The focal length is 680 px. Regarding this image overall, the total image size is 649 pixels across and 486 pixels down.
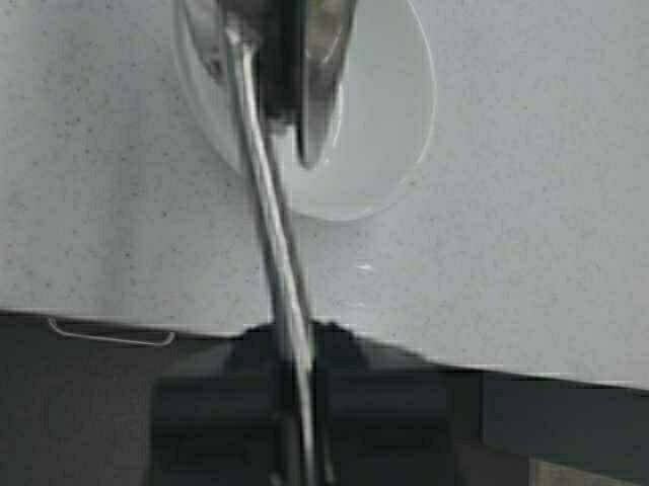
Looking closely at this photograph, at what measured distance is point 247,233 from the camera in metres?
0.350
